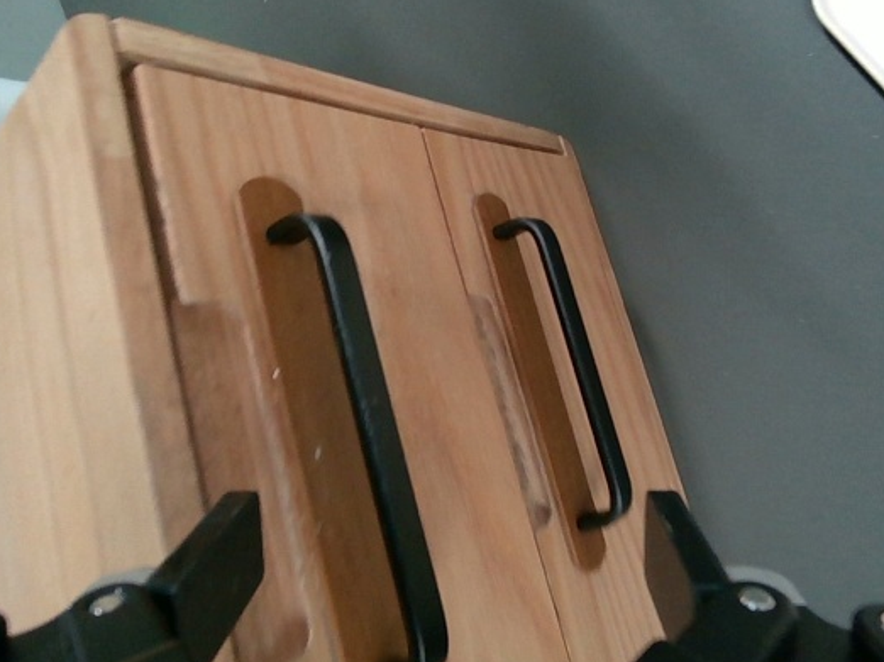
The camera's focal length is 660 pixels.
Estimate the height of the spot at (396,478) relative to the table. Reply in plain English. The spot at (396,478) is 11 in above the table.
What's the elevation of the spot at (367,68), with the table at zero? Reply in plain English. Relative to the table, the height of the spot at (367,68) is 0 in.
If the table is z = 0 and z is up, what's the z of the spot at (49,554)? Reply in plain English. The spot at (49,554) is 13 in above the table.
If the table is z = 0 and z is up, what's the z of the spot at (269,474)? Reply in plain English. Relative to the table, the height of the spot at (269,474) is 12 in.
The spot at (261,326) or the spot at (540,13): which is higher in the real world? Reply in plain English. The one that's higher is the spot at (261,326).
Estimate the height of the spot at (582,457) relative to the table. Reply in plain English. Measured up from the table, the spot at (582,457) is at 4 in.
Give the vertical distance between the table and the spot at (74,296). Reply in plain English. Relative to the table, the height of the spot at (74,296) is 13 in.
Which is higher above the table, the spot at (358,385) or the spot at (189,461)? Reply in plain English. The one that's higher is the spot at (189,461).
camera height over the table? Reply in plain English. The camera is 17 in above the table.
